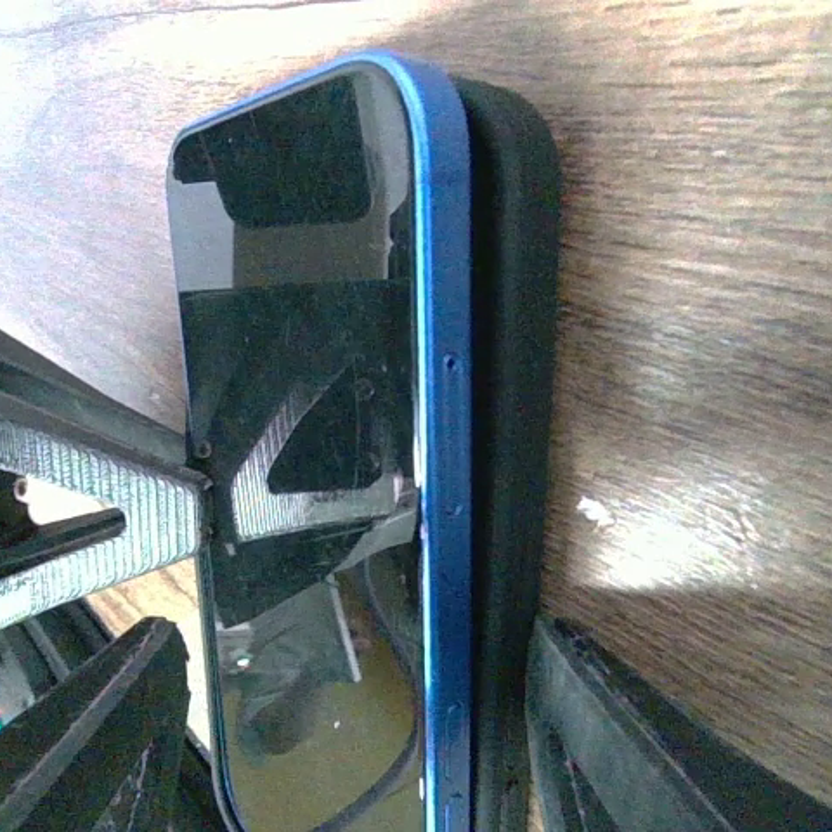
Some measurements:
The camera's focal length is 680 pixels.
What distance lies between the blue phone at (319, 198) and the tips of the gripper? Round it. Close to 6 cm.
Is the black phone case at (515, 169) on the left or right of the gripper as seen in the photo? Right!
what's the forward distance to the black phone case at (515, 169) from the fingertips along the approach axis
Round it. That'd be 1 cm.
